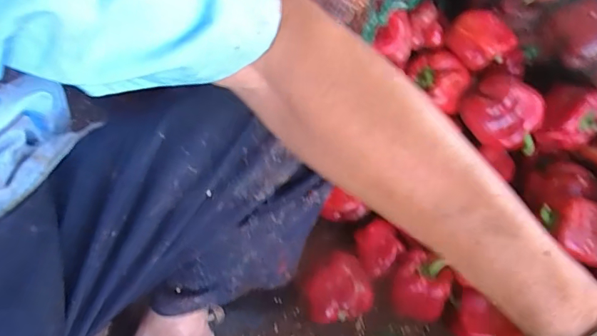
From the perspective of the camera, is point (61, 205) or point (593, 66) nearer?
point (61, 205)

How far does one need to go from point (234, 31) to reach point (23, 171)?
0.285 metres

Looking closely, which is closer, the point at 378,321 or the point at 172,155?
the point at 172,155

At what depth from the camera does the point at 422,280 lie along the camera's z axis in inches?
24.54

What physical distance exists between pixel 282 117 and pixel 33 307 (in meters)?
0.261

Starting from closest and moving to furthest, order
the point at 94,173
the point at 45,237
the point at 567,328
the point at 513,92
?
the point at 567,328 < the point at 45,237 < the point at 94,173 < the point at 513,92

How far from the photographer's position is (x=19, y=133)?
17.05 inches

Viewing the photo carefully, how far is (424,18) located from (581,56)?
0.252 meters

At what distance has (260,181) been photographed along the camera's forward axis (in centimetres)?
39.6

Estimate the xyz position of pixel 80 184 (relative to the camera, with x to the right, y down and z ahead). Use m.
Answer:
(-0.205, 0.016, 0.411)

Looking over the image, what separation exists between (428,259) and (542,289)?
448mm

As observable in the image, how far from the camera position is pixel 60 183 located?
1.338ft

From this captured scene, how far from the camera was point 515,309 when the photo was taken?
0.756 ft

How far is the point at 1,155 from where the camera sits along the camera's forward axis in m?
0.401

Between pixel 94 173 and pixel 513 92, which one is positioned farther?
pixel 513 92

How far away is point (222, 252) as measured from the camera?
45.8 cm

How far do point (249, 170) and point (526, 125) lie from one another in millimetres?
479

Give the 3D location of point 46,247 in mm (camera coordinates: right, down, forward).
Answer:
(-218, 69, 377)

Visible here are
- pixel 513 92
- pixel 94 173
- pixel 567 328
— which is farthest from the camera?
pixel 513 92

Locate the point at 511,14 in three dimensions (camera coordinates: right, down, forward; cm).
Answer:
(37.1, -26.6, 76.7)

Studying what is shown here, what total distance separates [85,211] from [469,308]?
1.769 ft

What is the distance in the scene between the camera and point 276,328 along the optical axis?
667mm

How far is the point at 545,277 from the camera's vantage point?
21.5 cm
